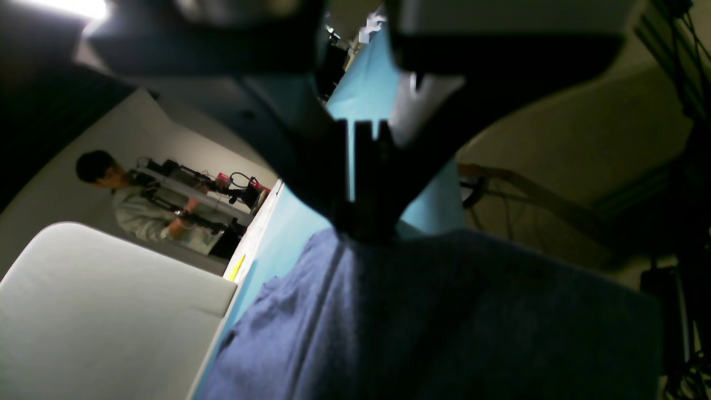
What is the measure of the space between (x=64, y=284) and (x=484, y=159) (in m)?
1.41

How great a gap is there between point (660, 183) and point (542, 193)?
11.68 inches

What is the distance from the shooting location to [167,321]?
725 mm

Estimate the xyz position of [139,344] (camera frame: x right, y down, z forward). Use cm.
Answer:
(-48.5, 32.5, 67.6)

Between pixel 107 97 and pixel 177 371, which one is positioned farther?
pixel 107 97

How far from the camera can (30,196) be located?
2.55m

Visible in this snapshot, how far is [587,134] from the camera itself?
940mm

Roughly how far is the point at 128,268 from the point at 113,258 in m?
0.04

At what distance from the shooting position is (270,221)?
0.85m

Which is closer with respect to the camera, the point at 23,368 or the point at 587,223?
the point at 23,368

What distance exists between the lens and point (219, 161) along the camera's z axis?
376.3cm

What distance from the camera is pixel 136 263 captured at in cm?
74.2

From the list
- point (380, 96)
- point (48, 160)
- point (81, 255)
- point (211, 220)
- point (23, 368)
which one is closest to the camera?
point (380, 96)

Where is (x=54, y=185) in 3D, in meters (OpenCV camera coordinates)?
(-2.726, -0.127, 2.689)

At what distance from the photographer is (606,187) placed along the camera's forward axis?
80.6 centimetres

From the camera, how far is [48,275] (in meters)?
0.63

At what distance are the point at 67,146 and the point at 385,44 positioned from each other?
3659 millimetres

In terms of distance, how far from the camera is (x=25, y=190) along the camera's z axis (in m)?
2.55

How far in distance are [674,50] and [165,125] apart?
4177 millimetres

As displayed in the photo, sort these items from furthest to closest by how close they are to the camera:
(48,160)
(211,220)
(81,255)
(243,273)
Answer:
(48,160), (211,220), (243,273), (81,255)

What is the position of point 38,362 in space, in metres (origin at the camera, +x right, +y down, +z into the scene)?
(-0.624, 0.321, 0.560)

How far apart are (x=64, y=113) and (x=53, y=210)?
89.3cm

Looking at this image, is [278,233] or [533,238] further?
[533,238]
